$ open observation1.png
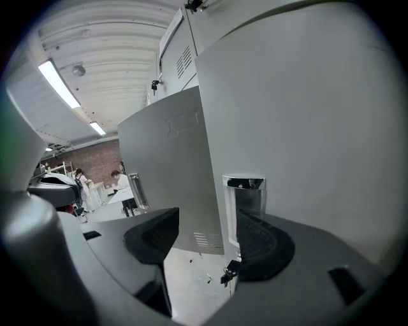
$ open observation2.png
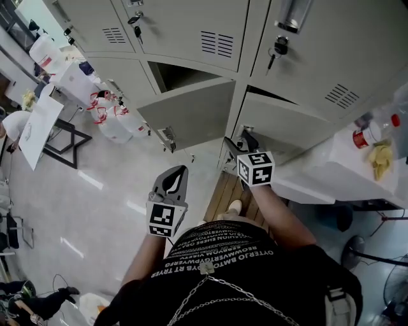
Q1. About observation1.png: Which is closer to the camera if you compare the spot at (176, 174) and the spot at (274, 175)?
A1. The spot at (274, 175).

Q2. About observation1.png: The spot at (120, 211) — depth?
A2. 196.3 centimetres.

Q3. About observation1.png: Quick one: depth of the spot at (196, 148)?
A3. 17.2 centimetres.

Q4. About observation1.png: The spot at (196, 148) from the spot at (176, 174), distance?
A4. 6.8 centimetres.

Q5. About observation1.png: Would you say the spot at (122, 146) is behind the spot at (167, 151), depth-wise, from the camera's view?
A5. Yes.

